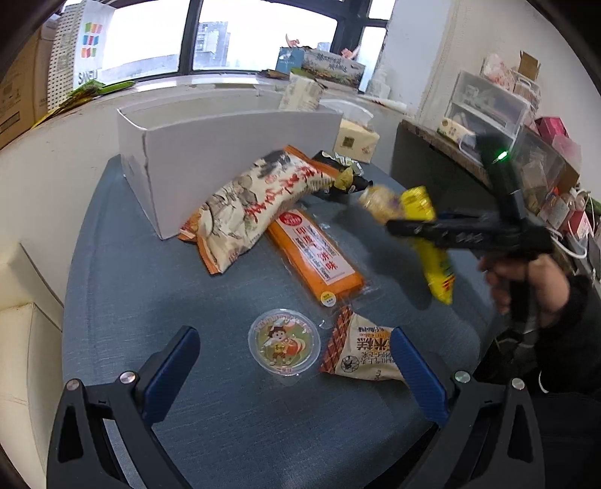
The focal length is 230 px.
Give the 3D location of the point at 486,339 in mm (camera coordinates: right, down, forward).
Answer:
(245, 102, 211)

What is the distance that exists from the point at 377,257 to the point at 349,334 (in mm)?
123

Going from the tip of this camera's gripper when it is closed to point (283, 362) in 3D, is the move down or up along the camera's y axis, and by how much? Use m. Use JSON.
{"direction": "down", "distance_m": 0.029}

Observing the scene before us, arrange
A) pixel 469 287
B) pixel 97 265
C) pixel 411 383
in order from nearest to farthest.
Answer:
1. pixel 411 383
2. pixel 97 265
3. pixel 469 287

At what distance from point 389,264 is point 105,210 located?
0.379 m

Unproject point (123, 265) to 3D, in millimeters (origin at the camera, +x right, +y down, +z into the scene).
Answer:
(-173, 5, 184)

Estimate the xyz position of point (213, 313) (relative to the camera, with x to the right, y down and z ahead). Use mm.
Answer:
(-68, 43, 179)

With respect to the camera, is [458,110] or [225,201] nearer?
[225,201]

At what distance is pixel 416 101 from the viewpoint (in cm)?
61.4

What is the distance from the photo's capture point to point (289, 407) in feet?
0.459

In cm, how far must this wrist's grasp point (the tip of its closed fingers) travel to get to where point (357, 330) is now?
7.1

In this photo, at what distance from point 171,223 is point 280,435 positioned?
0.215 meters

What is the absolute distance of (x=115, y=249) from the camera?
0.194 metres

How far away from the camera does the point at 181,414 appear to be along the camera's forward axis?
11.9 cm

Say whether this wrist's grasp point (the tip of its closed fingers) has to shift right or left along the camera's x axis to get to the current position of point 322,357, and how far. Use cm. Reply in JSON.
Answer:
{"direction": "right", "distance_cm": 2.1}

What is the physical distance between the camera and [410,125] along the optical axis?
0.610m

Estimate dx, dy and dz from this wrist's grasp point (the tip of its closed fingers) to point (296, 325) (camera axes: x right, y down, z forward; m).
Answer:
(0.000, 0.010, 0.024)

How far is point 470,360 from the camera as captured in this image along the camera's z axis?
0.187 metres

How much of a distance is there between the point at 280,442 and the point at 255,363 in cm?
6.3

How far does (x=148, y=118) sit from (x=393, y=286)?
42.3cm

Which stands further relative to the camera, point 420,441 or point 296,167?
point 296,167

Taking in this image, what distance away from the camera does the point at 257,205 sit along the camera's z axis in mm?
214

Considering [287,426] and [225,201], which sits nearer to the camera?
[287,426]

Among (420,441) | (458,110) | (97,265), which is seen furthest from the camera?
(458,110)

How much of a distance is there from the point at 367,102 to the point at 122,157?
26.72 inches

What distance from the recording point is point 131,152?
0.598 feet

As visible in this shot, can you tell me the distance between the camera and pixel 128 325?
0.490 ft
